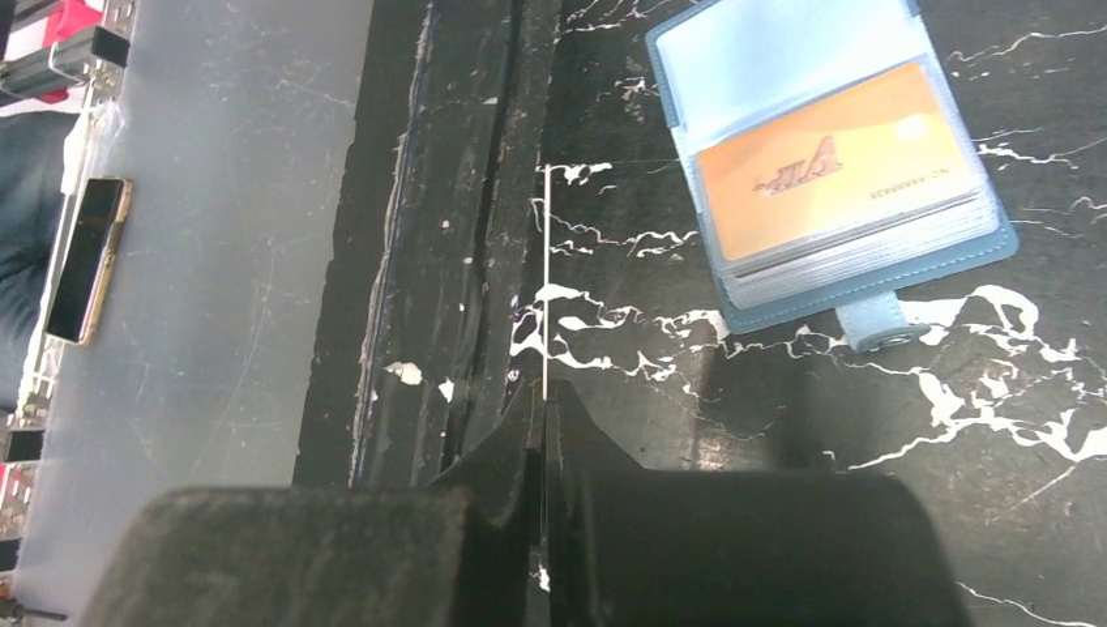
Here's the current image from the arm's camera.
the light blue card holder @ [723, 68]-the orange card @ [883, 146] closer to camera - the orange card
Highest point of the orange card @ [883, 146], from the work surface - 2.3 centimetres
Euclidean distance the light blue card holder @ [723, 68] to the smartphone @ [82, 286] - 61.2 centimetres
